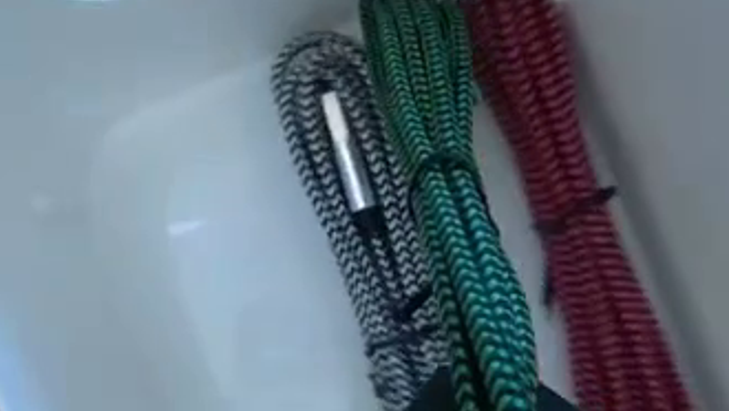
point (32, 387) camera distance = 5.4 in.
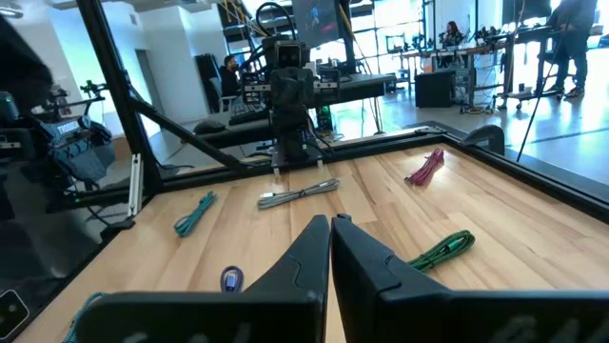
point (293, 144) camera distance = 29.3 in.
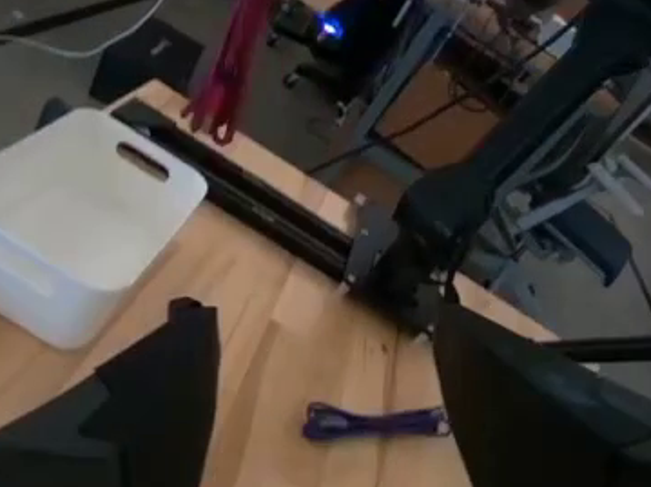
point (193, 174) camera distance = 21.6 in.
